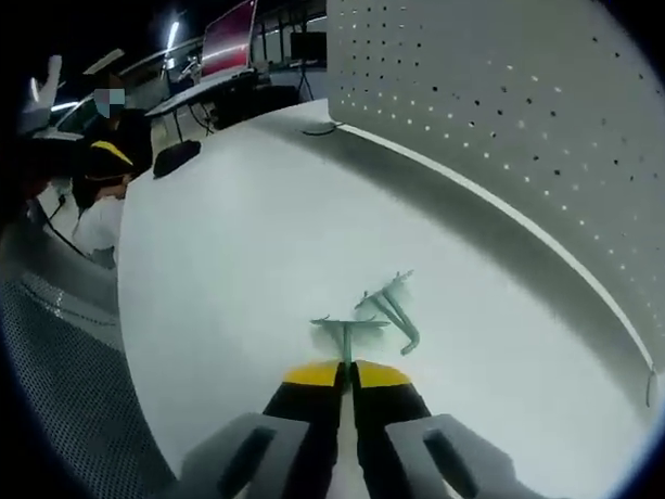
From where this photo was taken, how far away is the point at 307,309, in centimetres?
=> 14.5 cm
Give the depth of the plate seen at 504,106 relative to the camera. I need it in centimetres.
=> 13.8 cm
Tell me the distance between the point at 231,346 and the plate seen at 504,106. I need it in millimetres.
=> 302 mm
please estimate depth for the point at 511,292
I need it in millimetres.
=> 139 mm
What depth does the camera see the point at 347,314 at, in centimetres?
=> 14.1 cm
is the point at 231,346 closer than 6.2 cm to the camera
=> no
